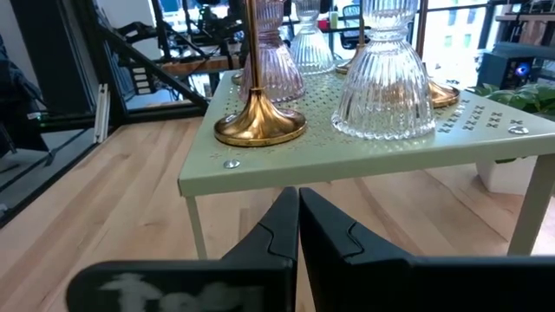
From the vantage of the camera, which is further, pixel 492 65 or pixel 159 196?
pixel 492 65

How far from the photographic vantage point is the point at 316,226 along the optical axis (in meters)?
0.079

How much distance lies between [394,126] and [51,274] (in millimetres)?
365

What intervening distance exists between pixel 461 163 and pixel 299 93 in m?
0.156

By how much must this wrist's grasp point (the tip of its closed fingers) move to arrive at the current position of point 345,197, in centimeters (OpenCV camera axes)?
(8.1, 3.5, 26.8)

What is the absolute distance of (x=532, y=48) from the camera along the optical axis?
2734 millimetres

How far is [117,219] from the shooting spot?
37.4 centimetres

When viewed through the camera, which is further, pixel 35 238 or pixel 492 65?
pixel 492 65

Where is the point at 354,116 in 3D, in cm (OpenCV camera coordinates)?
(4.9, -2.6, 17.9)

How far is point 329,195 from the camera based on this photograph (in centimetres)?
38.3

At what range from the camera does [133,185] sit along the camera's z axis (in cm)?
45.2

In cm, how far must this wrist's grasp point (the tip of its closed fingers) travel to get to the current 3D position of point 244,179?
5.3

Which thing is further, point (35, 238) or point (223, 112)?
point (35, 238)

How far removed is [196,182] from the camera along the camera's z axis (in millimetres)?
152

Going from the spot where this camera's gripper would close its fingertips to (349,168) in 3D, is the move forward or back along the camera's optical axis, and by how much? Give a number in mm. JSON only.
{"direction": "forward", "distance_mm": 47}

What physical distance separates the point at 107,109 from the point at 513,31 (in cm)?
399.3

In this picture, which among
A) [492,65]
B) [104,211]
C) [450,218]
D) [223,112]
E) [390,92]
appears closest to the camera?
[390,92]

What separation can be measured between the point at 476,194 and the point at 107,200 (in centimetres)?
51.0

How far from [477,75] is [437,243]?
12.532ft

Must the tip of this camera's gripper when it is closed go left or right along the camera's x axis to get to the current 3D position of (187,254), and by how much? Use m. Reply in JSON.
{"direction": "left", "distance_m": 0.108}

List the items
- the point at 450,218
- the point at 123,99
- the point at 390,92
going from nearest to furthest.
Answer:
the point at 390,92 < the point at 450,218 < the point at 123,99

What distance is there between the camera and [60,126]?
28.69 inches

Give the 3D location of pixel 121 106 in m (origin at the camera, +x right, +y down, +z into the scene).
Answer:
(-0.389, -0.128, 0.703)

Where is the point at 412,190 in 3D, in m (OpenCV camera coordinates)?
(0.181, 0.044, 0.377)

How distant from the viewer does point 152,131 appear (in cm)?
66.7

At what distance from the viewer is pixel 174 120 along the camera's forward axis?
0.725 meters

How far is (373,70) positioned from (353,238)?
132 mm
